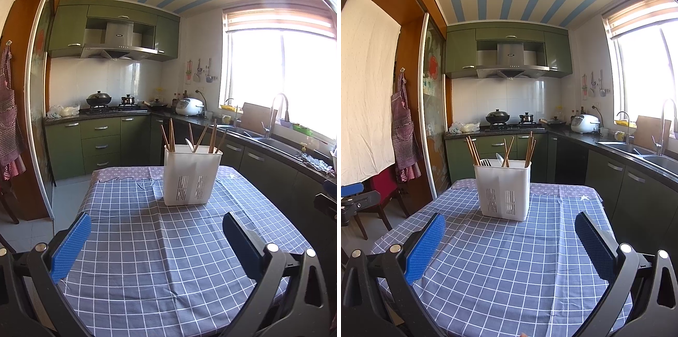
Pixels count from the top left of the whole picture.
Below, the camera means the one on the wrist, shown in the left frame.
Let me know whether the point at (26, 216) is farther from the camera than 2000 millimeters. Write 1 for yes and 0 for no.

0

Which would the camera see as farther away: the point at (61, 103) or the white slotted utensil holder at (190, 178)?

The point at (61, 103)

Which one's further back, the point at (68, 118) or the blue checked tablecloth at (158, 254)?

The point at (68, 118)

